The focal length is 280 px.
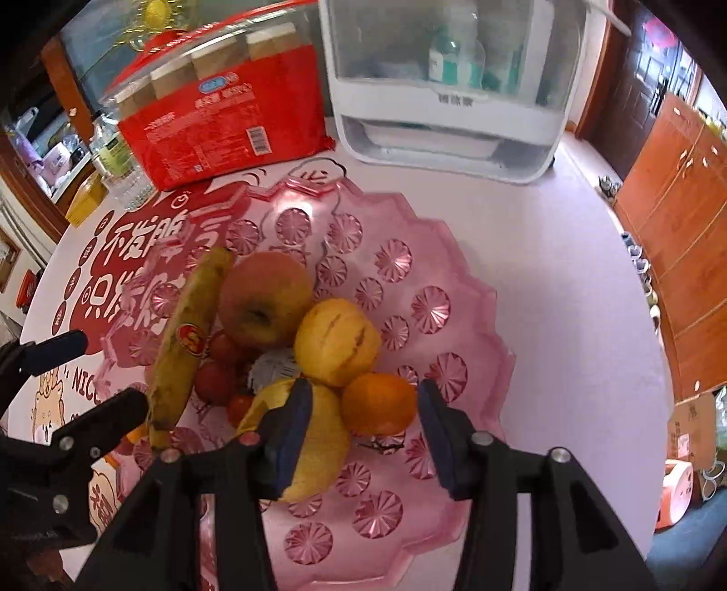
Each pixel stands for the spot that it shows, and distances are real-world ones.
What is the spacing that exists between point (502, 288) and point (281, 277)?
179 millimetres

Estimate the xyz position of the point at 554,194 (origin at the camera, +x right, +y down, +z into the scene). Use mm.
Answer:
(242, -152, 270)

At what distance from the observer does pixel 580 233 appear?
242mm

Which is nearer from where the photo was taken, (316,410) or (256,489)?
(256,489)

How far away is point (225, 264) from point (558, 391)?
276 millimetres

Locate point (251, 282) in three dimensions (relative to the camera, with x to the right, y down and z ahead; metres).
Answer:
(-0.069, -0.019, 0.161)

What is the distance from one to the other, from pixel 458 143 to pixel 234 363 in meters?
0.308

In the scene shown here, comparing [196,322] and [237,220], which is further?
[237,220]

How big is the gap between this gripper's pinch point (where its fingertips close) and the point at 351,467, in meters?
0.062

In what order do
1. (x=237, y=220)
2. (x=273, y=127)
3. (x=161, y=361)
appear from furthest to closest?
(x=273, y=127) → (x=237, y=220) → (x=161, y=361)

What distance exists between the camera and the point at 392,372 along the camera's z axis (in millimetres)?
176

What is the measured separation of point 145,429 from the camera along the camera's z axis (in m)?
0.122

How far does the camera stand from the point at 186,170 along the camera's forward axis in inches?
11.61

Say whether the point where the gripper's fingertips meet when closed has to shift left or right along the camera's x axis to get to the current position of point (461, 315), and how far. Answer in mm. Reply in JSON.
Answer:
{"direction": "right", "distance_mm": 54}

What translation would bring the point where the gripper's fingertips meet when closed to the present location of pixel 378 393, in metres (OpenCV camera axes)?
(0.006, 0.003, 0.004)

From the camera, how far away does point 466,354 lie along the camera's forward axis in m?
0.143

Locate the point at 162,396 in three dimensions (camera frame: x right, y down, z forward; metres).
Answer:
(-0.128, 0.053, 0.137)

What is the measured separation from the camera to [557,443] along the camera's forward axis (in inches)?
6.27

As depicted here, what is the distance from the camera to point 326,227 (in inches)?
7.90

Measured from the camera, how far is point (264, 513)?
129mm

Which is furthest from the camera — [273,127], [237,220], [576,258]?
[273,127]

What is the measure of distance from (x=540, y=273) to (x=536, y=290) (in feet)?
0.070

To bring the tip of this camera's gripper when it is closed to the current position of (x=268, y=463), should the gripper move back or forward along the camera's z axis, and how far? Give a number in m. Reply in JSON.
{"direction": "back", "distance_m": 0.060}

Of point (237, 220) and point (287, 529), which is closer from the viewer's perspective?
point (287, 529)

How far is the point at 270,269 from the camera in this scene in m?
0.164

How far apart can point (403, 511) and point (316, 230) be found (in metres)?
0.194

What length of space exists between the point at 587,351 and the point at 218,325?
30.9 cm
